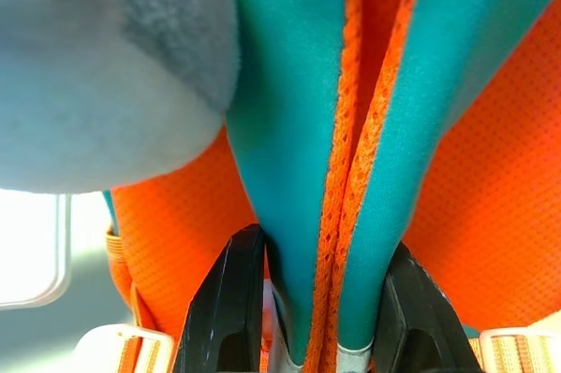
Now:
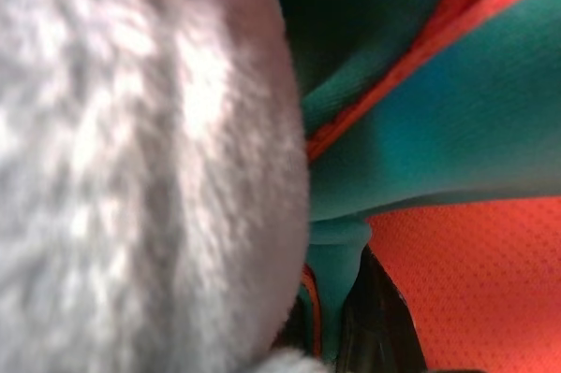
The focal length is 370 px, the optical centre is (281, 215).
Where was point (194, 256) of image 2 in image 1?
out of view
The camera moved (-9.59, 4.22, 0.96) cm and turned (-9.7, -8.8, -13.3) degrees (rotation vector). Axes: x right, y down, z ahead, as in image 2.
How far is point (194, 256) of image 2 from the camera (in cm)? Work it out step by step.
In image 1: out of view, so can't triangulate
Depth ≈ 4.9 cm
